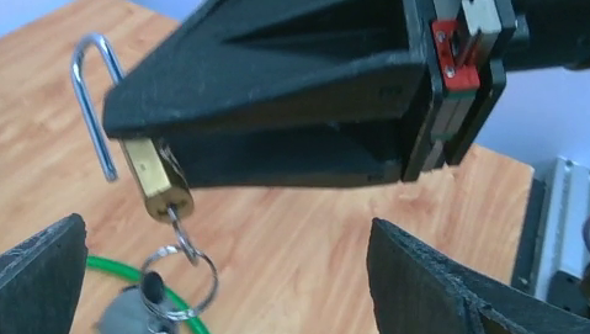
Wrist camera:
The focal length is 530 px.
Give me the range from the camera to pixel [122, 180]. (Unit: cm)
55.2
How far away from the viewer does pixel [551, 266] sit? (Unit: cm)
59.2
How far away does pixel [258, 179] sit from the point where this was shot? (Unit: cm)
16.7
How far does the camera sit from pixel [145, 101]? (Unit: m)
0.134
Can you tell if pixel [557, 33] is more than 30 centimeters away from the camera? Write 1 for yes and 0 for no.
0
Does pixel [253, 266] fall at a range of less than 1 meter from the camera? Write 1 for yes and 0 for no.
1
